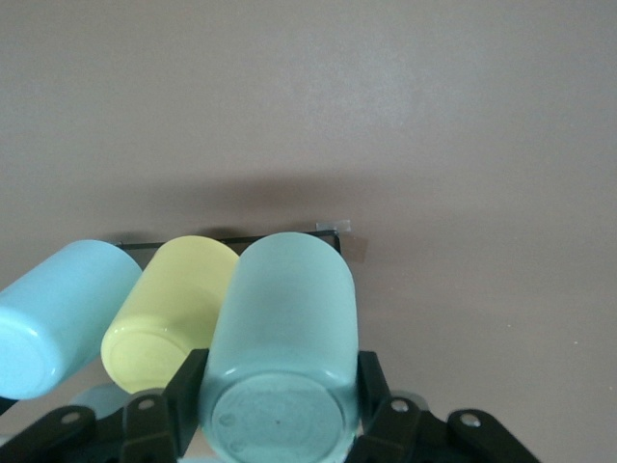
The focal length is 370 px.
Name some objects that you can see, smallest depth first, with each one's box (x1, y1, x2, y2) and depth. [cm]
1. light blue plastic cup: [200, 232, 359, 463]; 12.0 cm
2. yellow plastic cup: [101, 236, 238, 394]; 19.5 cm
3. light blue plastic cup: [0, 240, 142, 399]; 19.9 cm

